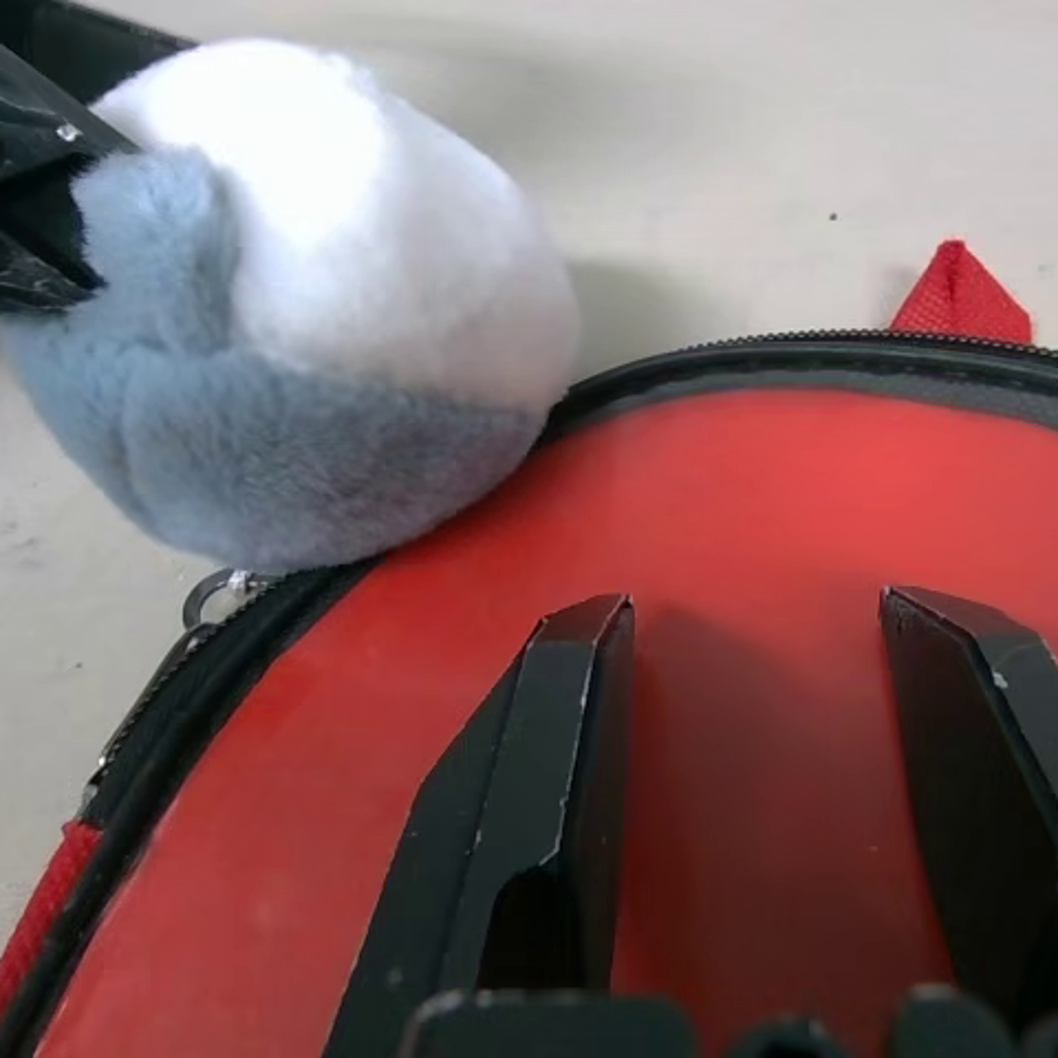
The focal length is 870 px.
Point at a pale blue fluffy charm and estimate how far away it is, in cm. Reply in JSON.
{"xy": [322, 347], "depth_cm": 9.5}
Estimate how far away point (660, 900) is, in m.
0.088
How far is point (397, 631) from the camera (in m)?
0.110
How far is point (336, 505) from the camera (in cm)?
10.7
